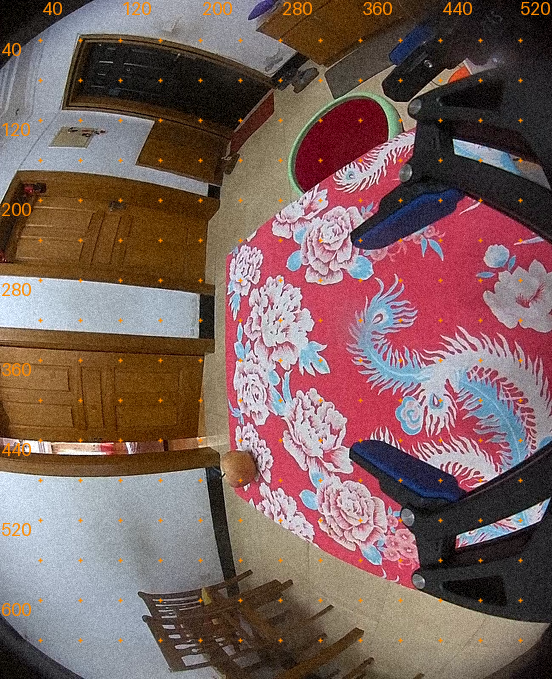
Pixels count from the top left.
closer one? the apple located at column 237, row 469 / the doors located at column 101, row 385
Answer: The apple is nearer the lens.
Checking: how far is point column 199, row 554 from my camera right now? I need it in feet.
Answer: The depth is 5 feet.
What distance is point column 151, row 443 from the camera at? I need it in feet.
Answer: Roughly 8 feet from the viewpoint.
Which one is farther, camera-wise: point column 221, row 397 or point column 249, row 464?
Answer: Point column 221, row 397.
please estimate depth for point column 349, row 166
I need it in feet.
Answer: About 1 foot from the camera.
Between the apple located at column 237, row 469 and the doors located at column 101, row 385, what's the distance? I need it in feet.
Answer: My estimate is 6 feet.
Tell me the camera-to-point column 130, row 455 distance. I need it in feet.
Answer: Point column 130, row 455 sits about 5 feet away.
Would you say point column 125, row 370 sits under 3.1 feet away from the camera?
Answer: no
